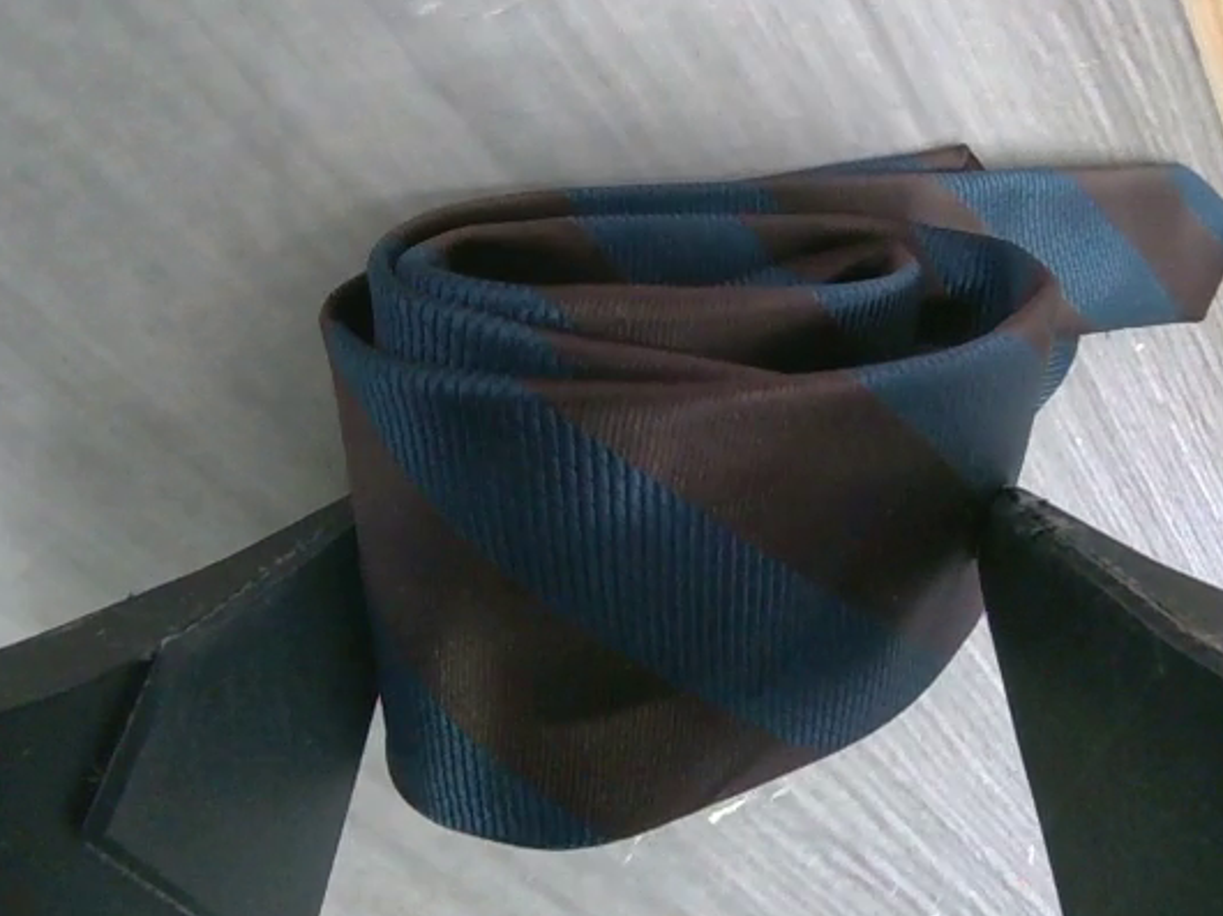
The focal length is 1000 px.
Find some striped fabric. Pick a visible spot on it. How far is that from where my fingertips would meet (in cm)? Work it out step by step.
Where the fingertips would meet: at (685, 507), depth ≈ 14.9 cm
Striped fabric: at (693, 386), depth ≈ 10.5 cm
Forward = object depth − fingertip depth = 10.5 − 14.9 = -4.4 cm
Right of the fingertips ≈ 0.2 cm
Down from the fingertips ≈ -1.8 cm
Straight-line distance = √(forward² + right² + down²) = √((-4.4)² + 0.2² + (-1.8)²) = 4.8 cm
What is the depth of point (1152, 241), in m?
0.208
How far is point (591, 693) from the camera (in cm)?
11.2
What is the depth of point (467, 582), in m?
0.108
